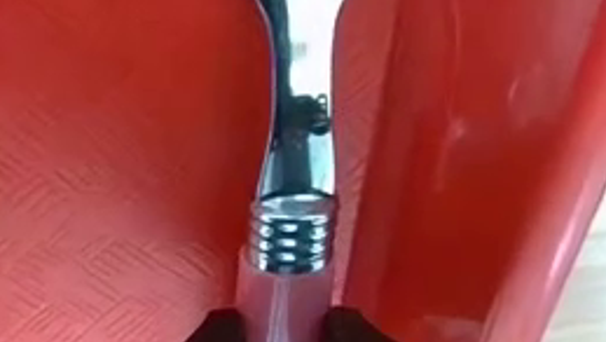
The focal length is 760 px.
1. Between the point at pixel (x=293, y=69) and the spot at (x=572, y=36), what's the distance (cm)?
3.1 cm or so.
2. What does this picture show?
A close-up of a shiny metal utensil with a pinkish-red handle over a red, tray-like surface, with two dark gripper tips at the bottom edge.
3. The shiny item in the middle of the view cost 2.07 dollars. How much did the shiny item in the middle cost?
It cost 2.07 dollars.
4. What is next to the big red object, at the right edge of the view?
A pale, wood-like surface
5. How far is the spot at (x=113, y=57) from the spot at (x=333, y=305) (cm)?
Approximately 4.9 cm.
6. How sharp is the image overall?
Soft and somewhat blurry
